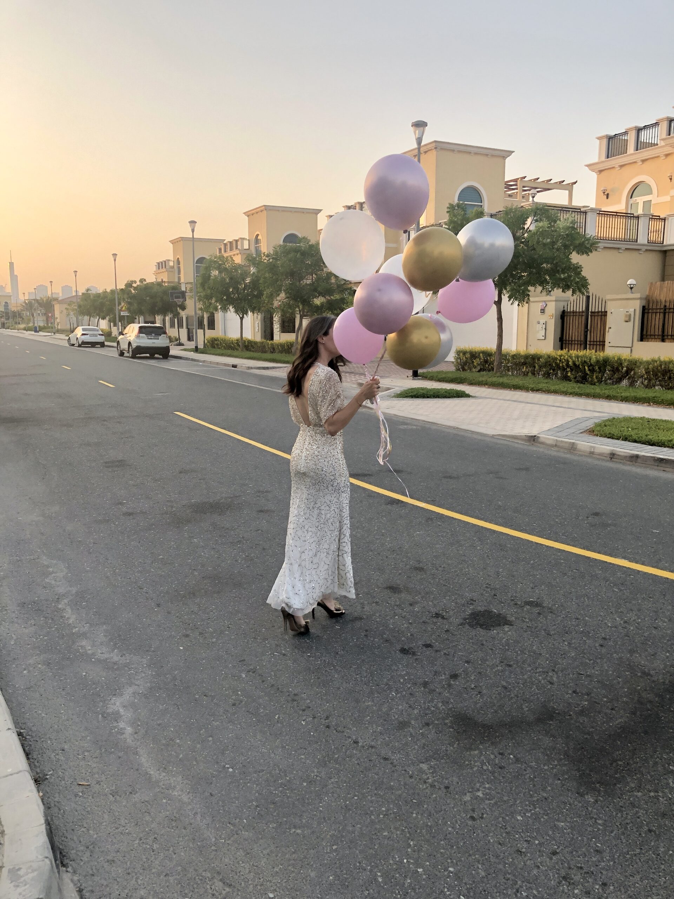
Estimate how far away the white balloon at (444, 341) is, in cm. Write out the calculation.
Edge pixels: (427, 313), (433, 367)
Real size ≈ 36.3 cm
Apparent size = √((433 − 427)² + (367 − 313)²) = 54 px
Focal length ≈ 700 px
Distance from the camera = focal length × real size / apparent size = 700 × 36.3 / 54 = 470.6 cm
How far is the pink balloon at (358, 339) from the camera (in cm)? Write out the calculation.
Edge pixels: (336, 319), (376, 355)
Real size ≈ 31.4 cm
Apparent size = √((376 − 336)² + (355 − 319)²) = 54 px
Distance from the camera = focal length × real size / apparent size = 700 × 31.4 / 54 = 407.0 cm
